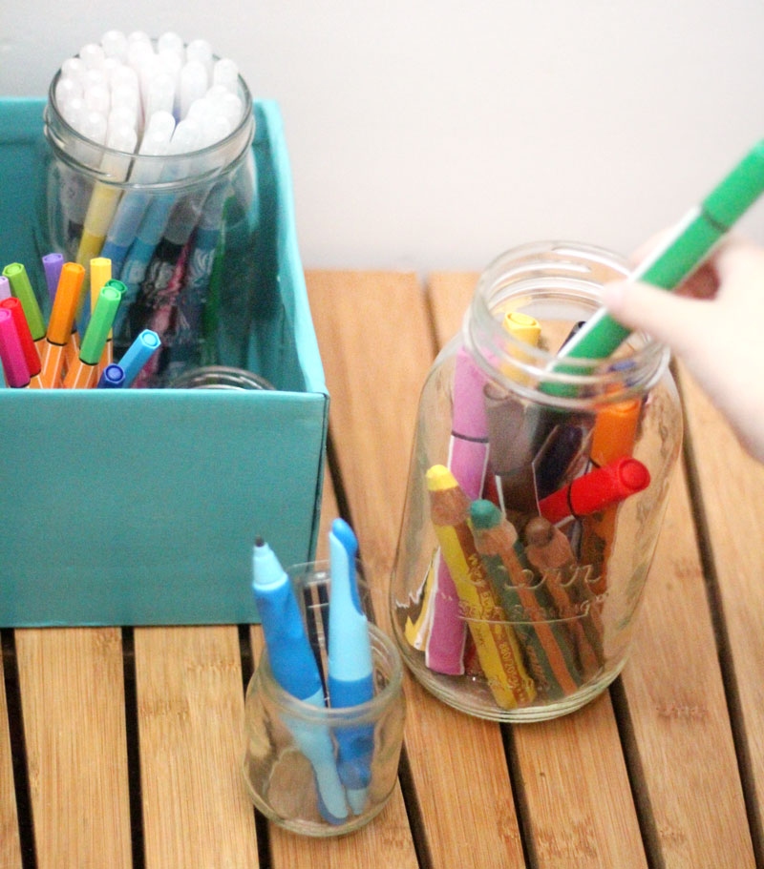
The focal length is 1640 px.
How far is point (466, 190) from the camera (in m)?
0.911
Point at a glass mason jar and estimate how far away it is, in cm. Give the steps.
Pixel: (531, 494)
Opposite edges: (500, 719), (565, 242)
Size in pixels = sqrt((565 - 500)^2 + (719 - 242)^2) = 481 px
True size ≈ 20.4 cm
Distance from the camera = focal length * true size / size in pixels = 1640 * 20.4 / 481 = 69.6 cm
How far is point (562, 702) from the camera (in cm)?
73.3
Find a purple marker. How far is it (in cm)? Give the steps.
Pixel: (471, 486)
Opposite edges: (442, 672), (468, 354)
Size in pixels = sqrt((468 - 442)^2 + (672 - 354)^2) = 319 px
True size ≈ 13.3 cm
Distance from the camera = focal length * true size / size in pixels = 1640 * 13.3 / 319 = 68.4 cm
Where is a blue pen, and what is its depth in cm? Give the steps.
Pixel: (349, 662)
Opposite edges: (340, 519), (357, 814)
Size in pixels = sqrt((357 - 340)^2 + (814 - 519)^2) = 295 px
True size ≈ 11.9 cm
Distance from the camera = focal length * true size / size in pixels = 1640 * 11.9 / 295 = 66.2 cm
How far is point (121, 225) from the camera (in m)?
0.734
